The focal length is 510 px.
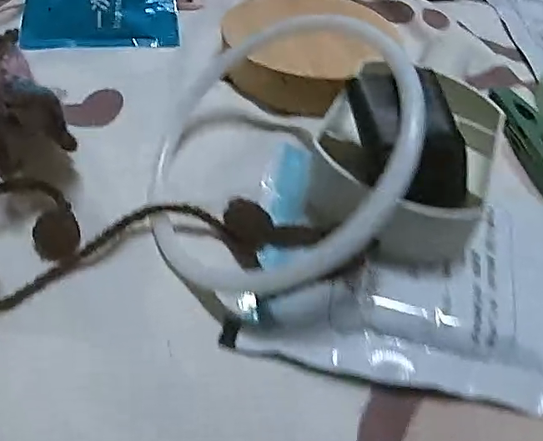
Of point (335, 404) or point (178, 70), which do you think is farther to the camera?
point (178, 70)

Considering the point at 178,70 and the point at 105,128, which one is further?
the point at 178,70

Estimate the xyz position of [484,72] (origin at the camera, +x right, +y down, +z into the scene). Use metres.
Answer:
(0.088, -0.063, 0.191)

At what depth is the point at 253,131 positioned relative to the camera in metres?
0.167

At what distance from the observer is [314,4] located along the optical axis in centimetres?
19.5

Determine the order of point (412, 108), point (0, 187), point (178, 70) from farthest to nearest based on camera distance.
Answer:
point (178, 70) → point (0, 187) → point (412, 108)

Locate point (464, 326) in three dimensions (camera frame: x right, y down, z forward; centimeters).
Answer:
(4.9, 2.4, 12.1)

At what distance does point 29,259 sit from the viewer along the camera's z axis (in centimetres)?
13.1

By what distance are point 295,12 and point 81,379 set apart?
15.4 centimetres

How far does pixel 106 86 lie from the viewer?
18.0 centimetres

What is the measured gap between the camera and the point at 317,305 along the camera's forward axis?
0.125 metres

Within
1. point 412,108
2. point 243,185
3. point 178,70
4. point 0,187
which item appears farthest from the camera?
point 178,70

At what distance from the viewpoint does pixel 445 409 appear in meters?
0.112

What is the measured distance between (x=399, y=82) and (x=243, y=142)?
64 millimetres

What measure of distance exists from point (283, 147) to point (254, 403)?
0.270 ft

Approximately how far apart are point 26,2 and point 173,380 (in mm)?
167

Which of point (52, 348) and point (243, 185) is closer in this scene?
point (52, 348)

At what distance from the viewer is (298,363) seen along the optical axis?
119 mm

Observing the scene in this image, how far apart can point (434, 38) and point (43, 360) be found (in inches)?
7.56

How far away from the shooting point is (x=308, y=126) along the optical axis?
170 millimetres

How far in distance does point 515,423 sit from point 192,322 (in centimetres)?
8.5

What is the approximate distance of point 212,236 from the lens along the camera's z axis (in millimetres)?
138

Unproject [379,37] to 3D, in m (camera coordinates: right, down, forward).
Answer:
(0.028, -0.046, 0.121)
